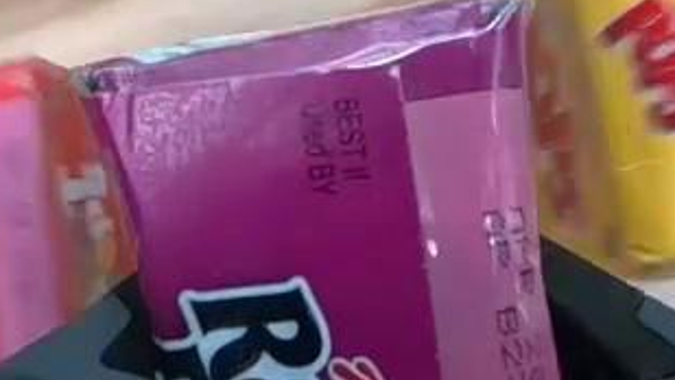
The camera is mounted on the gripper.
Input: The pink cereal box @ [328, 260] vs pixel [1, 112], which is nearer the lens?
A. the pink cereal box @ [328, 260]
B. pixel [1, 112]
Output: A
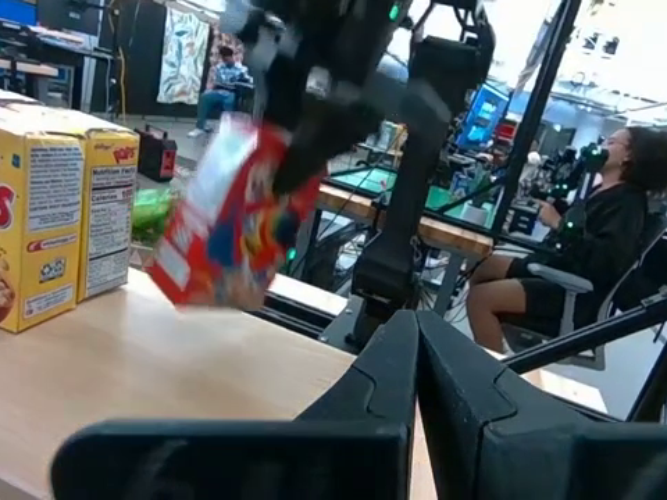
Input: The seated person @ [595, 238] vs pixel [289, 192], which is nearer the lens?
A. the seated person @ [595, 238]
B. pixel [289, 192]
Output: B
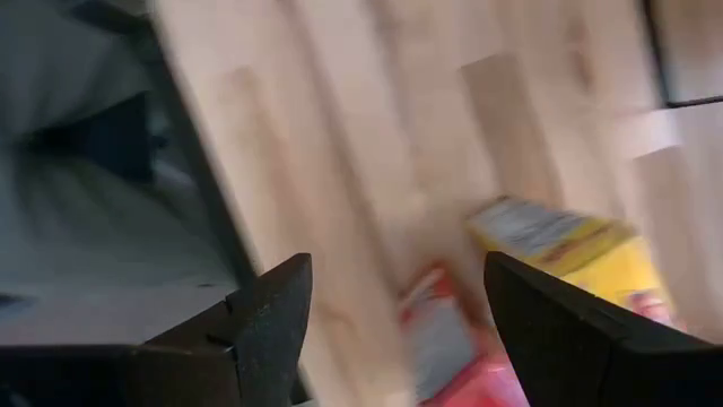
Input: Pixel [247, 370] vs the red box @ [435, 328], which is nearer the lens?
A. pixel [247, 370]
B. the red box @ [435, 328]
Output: A
